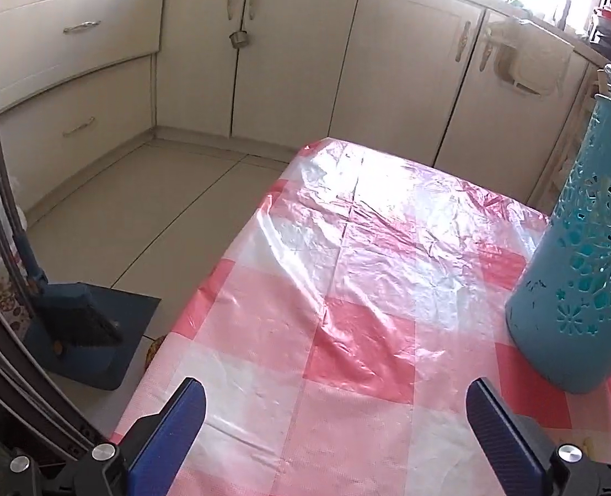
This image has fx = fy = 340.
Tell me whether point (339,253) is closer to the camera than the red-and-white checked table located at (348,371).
no
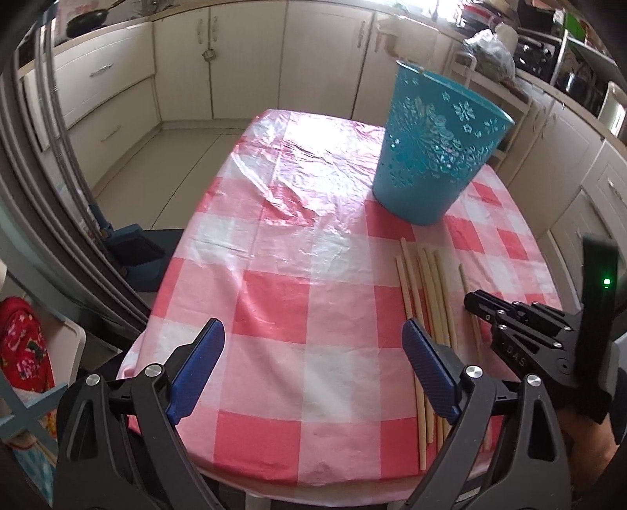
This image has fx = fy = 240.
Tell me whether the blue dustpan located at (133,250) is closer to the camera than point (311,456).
no
